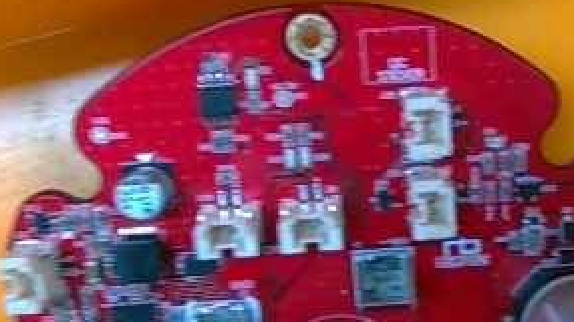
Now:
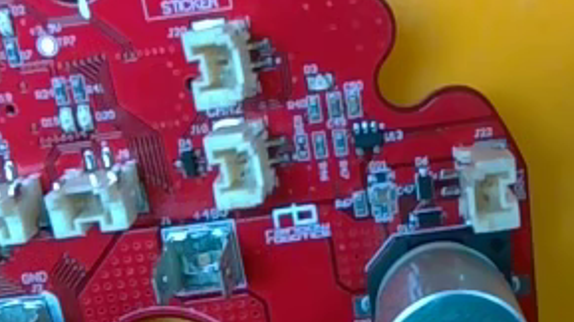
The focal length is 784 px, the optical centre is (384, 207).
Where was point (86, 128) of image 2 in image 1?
[304, 166]
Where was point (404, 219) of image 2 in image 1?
[548, 255]
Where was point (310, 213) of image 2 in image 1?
[474, 246]
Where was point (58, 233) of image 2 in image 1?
[284, 250]
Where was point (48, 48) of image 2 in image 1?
[284, 101]
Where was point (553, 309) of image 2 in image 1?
out of view
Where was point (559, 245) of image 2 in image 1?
out of view
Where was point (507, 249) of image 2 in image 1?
out of view
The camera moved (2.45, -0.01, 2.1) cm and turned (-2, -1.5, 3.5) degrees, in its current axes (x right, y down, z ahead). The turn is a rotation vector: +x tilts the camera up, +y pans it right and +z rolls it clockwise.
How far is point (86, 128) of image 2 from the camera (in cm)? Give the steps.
In image 1: (304, 166)
Lens distortion: small
With the camera's turn undone = (304, 166) rotated by (2, 1.5, -3.5) degrees = (321, 143)
Disparity in x = 321 - 86 = 235 px
Pixels from centre = 321 - 384 = -63 px
Depth = (focal length * move right - pixels from centre * move ahead) / disparity = (784 * 2.45 - (-63) * 2.1) / 235 = (1920.8 - (-132.3)) / 235 = 2053.1 / 235 = 8.7 cm
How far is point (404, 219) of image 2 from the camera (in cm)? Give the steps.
In image 1: (548, 255)
Lens distortion: small
With the camera's turn undone = (548, 255) rotated by (2, 1.5, -3.5) degrees = (571, 217)
Disparity in x = 571 - 404 = 167 px
Pixels from centre = 571 - 384 = 187 px
Depth = (focal length * move right - pixels from centre * move ahead) / disparity = (784 * 2.45 - 187 * 2.1) / 167 = (1920.8 - 392.7) / 167 = 1528.1 / 167 = 9.2 cm
